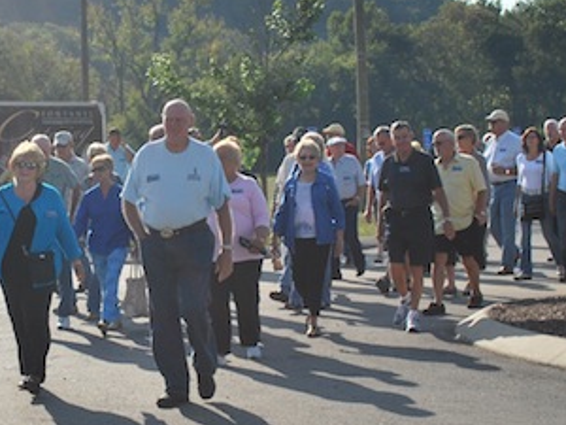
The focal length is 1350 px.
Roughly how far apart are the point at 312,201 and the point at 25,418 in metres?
4.17

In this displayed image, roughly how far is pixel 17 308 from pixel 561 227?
8.33m

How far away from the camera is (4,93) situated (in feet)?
254

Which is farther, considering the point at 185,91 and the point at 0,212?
the point at 185,91

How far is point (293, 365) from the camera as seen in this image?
10.6 meters

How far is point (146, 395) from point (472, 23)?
70.1 m

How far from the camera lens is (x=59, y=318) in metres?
13.1

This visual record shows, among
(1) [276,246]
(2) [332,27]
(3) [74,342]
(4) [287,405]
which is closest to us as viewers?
(4) [287,405]

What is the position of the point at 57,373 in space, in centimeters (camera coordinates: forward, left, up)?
(1036, 174, -125)

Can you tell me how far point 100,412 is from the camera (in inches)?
343

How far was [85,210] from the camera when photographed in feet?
41.0

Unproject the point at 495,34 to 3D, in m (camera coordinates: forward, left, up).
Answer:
(76.55, -11.63, 9.83)

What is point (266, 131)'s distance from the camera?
37036 millimetres

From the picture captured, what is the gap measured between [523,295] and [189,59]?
46752 mm

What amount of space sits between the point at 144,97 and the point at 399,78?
20431mm

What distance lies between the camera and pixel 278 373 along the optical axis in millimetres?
10242

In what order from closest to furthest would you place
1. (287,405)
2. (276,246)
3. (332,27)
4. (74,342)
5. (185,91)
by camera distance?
(287,405) → (74,342) → (276,246) → (185,91) → (332,27)

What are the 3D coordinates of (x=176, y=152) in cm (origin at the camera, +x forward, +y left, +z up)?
(895, 71, 40)

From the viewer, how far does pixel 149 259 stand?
893 cm

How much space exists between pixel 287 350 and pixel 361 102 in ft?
47.6

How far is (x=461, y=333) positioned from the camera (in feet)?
38.9

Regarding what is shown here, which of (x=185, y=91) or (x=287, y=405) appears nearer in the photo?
(x=287, y=405)

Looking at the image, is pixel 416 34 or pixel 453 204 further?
pixel 416 34
